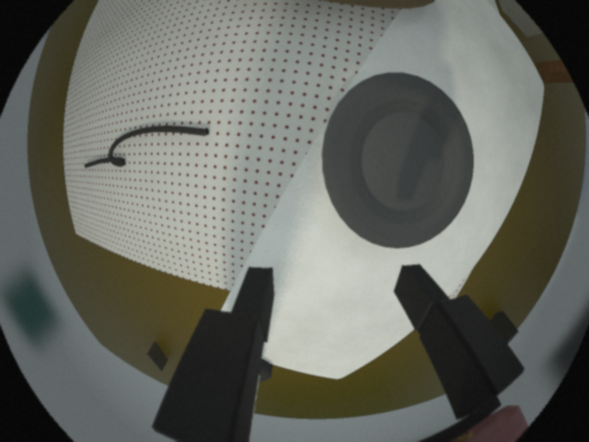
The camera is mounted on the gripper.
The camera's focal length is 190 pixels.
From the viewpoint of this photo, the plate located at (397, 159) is 14 cm away.
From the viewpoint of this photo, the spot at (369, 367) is 137 cm away.
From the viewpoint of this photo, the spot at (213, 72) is 12 cm away.
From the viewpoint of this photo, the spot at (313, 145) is 14 cm away.
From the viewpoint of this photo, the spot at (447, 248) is 17 cm away.
